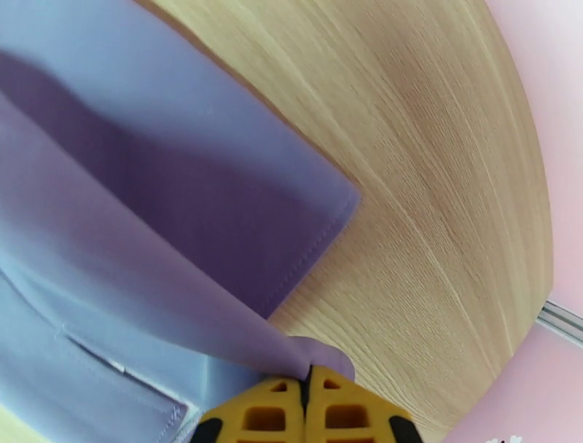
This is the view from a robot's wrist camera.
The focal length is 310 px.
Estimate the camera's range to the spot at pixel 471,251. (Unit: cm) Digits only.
22.0
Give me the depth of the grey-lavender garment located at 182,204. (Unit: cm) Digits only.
12.6
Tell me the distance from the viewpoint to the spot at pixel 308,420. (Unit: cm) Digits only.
6.1
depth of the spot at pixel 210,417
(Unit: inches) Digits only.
2.4
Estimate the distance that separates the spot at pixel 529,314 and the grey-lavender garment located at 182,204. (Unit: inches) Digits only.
18.4
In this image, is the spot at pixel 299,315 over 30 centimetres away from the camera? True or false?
false
